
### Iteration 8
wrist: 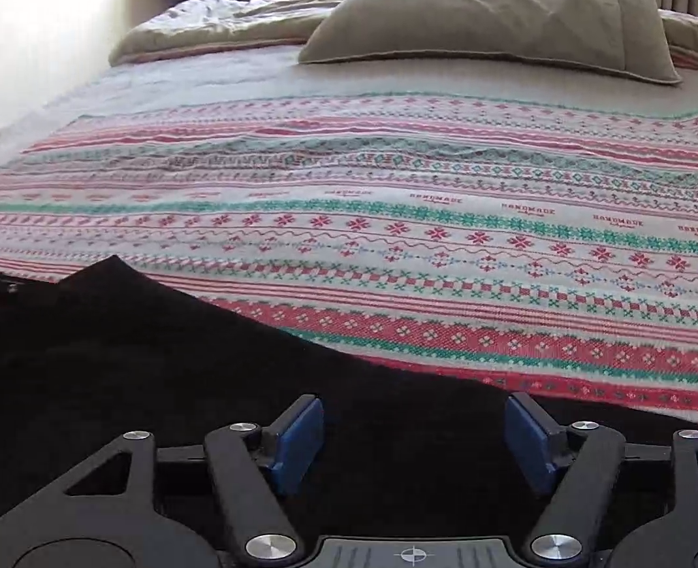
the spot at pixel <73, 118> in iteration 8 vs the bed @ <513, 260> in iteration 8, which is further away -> The spot at pixel <73, 118> in iteration 8

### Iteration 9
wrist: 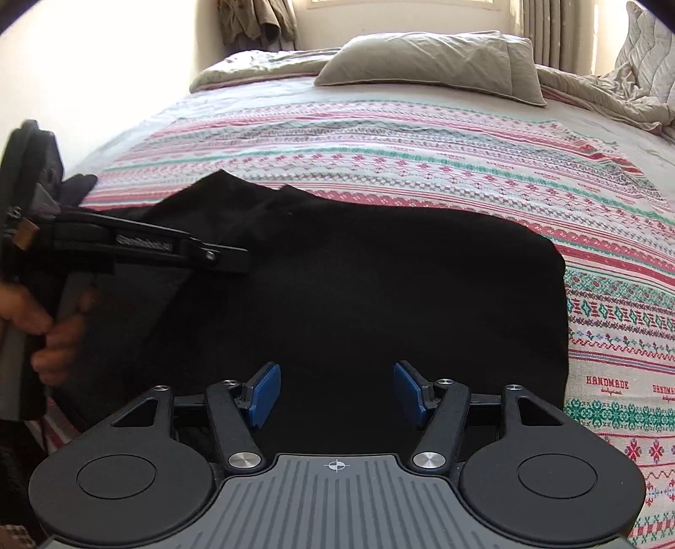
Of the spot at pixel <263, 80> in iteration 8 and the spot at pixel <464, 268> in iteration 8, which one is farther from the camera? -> The spot at pixel <263, 80> in iteration 8
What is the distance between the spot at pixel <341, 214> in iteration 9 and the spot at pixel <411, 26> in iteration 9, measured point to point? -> Approximately 2418 mm
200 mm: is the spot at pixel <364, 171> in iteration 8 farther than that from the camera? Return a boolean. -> True
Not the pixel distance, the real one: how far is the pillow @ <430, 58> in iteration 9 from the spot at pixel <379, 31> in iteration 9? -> Approximately 1697 mm
